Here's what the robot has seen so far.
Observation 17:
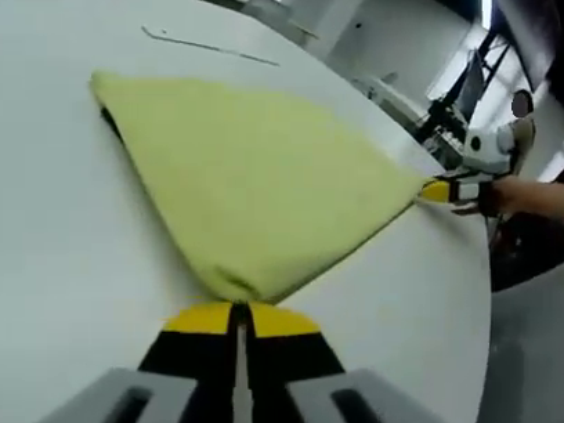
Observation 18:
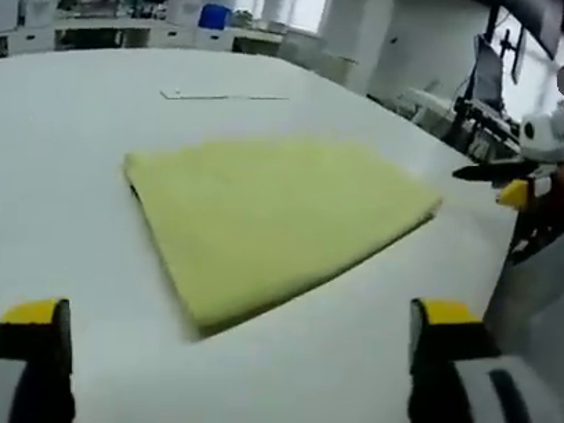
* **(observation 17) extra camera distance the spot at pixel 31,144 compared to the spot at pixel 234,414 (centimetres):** 2.4
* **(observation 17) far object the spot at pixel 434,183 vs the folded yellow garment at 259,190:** spot at pixel 434,183
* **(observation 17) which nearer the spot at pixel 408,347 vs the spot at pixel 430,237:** spot at pixel 408,347
